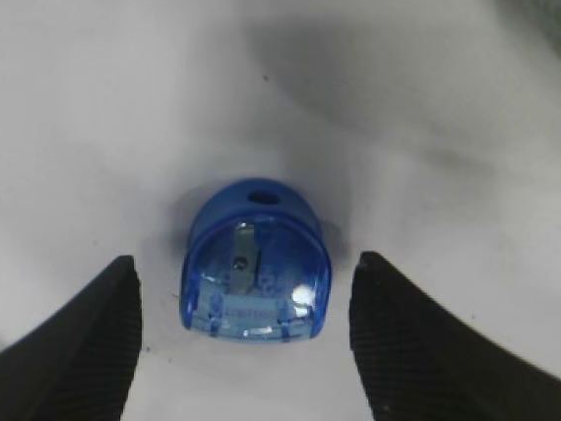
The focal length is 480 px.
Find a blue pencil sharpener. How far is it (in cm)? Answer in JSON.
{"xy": [256, 283], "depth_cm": 11.8}
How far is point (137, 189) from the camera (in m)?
0.125
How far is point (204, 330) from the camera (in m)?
0.124
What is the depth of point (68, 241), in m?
0.130
